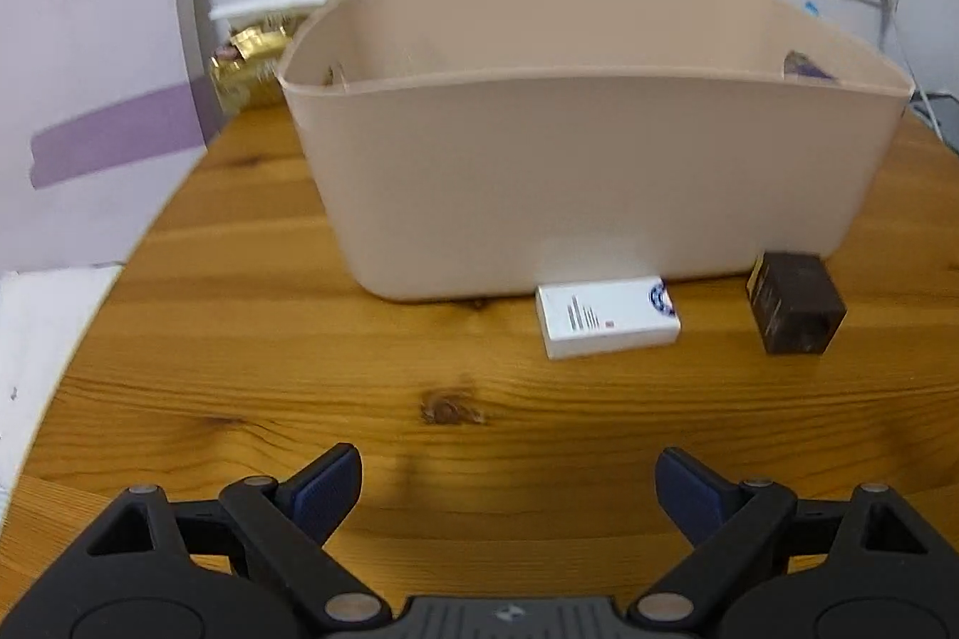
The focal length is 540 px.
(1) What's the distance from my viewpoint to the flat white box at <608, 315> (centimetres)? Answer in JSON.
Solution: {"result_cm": 22.8}
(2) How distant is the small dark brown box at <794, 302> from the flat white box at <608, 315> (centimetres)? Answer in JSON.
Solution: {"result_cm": 8.4}
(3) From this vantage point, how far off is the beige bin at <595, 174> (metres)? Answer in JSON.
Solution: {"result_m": 0.194}
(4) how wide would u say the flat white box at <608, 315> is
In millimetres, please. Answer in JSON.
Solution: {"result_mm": 33}
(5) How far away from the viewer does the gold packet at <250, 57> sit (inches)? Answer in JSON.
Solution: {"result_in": 16.2}
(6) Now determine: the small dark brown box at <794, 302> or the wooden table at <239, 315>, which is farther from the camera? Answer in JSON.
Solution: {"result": "wooden table"}
